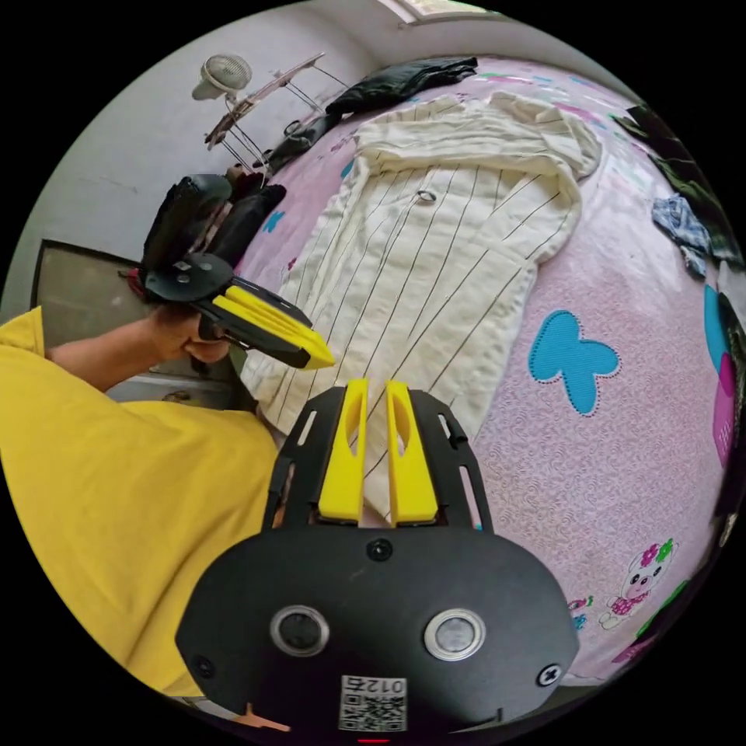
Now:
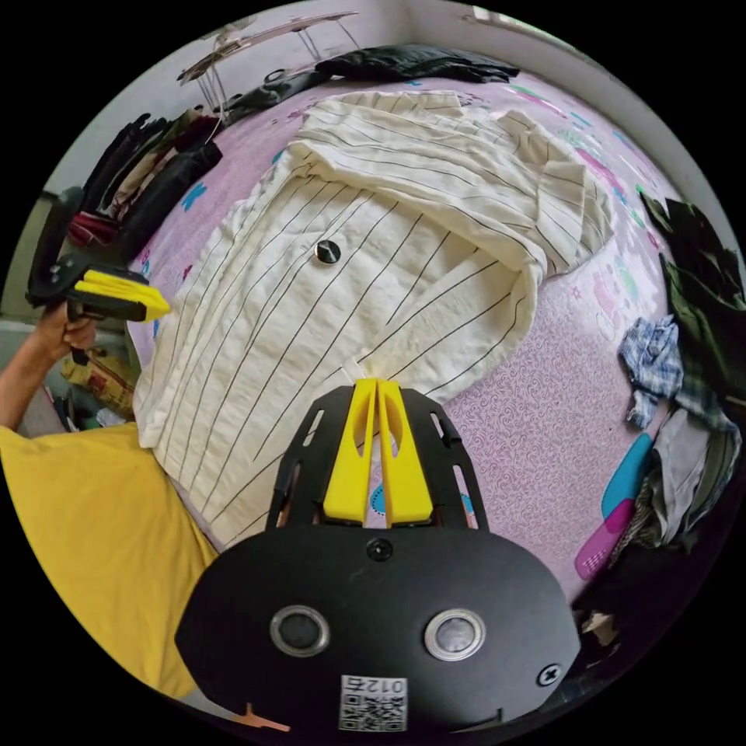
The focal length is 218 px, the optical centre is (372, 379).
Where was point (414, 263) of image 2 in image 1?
[488, 192]
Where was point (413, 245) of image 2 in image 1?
[482, 182]
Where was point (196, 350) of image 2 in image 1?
[321, 298]
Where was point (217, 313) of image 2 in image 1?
[340, 263]
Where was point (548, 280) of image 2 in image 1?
[578, 182]
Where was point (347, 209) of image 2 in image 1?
[426, 177]
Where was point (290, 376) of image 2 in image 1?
[423, 278]
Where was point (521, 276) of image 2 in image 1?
[559, 176]
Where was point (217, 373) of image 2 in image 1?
[349, 301]
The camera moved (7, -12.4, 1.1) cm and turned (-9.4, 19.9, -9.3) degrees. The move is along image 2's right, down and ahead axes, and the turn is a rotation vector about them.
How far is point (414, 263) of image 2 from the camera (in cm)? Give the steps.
Same point in image 1: (488, 192)
Lens distortion: too large to triangulate
Depth by eye ≈ 16.2 cm
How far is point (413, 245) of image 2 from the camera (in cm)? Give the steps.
Same point in image 1: (482, 182)
Lens distortion: too large to triangulate
Depth by eye ≈ 16.0 cm
